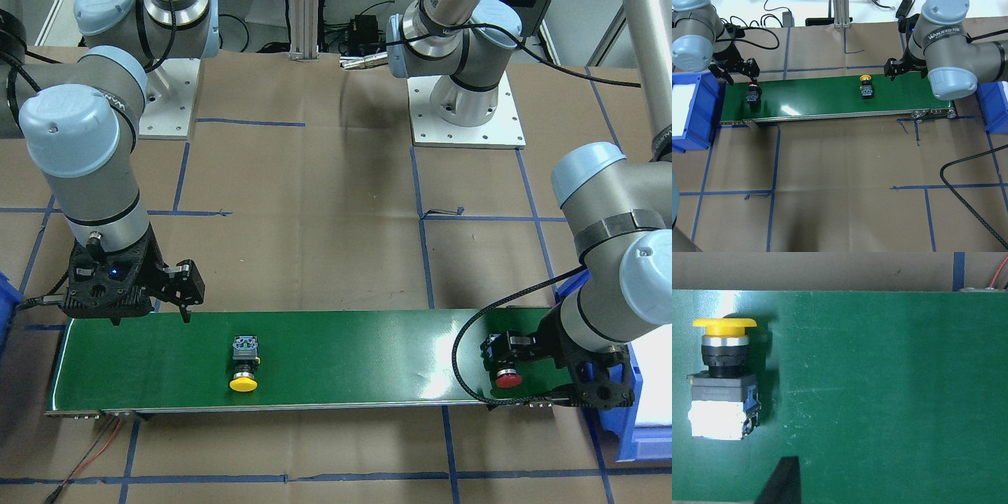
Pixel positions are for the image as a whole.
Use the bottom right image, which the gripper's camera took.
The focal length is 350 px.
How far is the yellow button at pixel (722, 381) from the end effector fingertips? Roughly 0.138 metres
